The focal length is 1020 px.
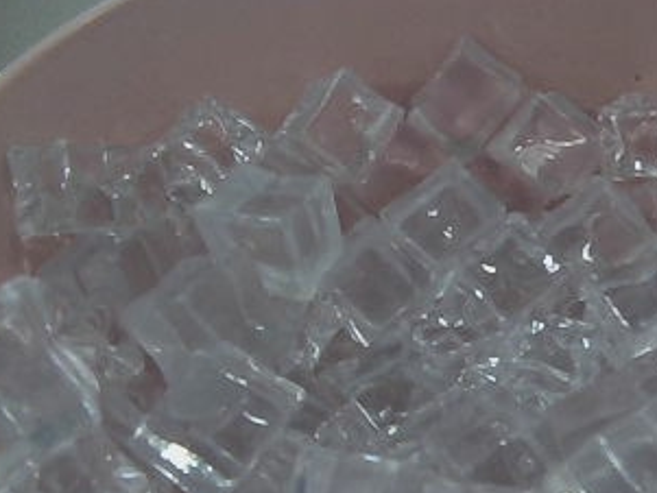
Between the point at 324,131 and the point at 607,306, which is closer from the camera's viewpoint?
the point at 607,306

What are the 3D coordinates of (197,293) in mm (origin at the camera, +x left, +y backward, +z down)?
(26, -207, 9)

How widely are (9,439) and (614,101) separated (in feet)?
0.538

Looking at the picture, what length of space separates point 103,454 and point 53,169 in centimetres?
7.5

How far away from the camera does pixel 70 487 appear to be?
0.511 feet

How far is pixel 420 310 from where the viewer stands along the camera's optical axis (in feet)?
0.728

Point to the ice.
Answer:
(461, 417)

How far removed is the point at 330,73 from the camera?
25.8 centimetres

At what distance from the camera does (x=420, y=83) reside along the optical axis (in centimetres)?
26.1

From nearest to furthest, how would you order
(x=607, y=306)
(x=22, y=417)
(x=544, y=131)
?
(x=22, y=417)
(x=607, y=306)
(x=544, y=131)

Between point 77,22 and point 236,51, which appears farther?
point 236,51

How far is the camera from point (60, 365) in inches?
6.46

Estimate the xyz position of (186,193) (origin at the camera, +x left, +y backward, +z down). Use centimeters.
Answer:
(3.1, -23.4, -1.2)

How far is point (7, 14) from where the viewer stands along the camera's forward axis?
44.2 cm

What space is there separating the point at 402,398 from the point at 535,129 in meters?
0.079

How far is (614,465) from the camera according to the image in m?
0.169

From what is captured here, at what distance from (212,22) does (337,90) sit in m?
0.033

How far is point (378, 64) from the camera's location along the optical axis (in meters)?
0.259
